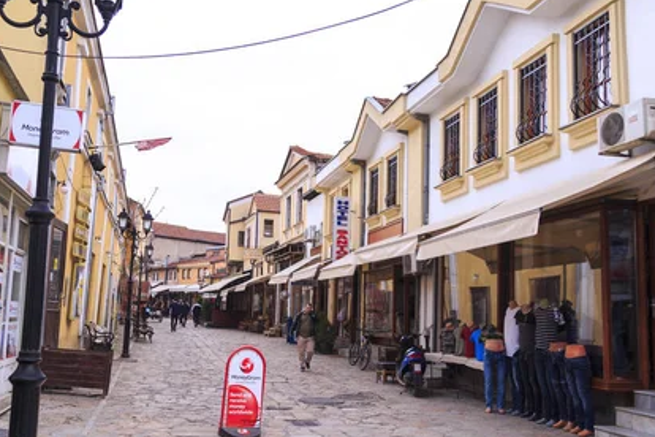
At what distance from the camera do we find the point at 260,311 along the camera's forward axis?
31.9 m

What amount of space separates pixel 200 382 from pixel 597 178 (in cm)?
774

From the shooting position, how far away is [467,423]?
8406mm

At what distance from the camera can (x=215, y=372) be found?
13.3 metres

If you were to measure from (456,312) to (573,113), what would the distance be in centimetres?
485

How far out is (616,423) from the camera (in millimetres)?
7768

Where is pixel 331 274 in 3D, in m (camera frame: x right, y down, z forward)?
(0.09, 1.41, 15.68)

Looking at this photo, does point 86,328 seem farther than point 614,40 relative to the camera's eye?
Yes

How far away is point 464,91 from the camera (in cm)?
1278

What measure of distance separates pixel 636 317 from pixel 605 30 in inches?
153

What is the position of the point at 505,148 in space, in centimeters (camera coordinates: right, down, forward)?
(307, -121, 1104)

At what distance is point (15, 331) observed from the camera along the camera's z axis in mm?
8572

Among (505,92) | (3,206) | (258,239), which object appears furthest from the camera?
(258,239)

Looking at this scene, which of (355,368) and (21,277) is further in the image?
(355,368)

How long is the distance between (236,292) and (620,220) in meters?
29.6

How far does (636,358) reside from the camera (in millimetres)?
7780

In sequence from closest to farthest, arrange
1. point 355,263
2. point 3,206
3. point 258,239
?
point 3,206, point 355,263, point 258,239

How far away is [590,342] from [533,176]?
291cm

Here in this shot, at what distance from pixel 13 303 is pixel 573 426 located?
7.59 metres

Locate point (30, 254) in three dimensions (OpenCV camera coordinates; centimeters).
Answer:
(-177, 21, 367)

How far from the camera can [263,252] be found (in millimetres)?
31531

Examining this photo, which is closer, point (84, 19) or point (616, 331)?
point (616, 331)

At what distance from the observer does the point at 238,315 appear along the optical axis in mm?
34776
